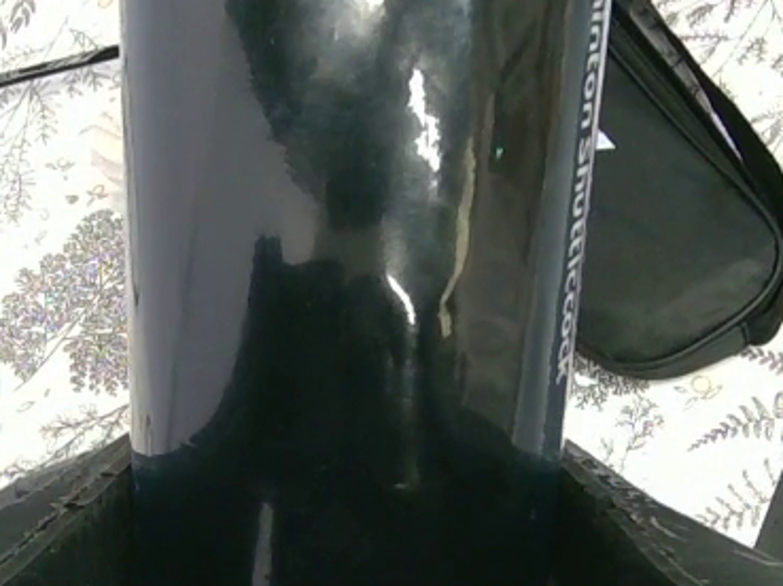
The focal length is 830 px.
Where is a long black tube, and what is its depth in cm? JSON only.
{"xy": [368, 13], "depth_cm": 8.5}
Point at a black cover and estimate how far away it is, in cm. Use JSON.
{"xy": [694, 223], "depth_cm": 33.0}
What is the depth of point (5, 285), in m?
0.397
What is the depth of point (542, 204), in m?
0.097
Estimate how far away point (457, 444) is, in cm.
9.9
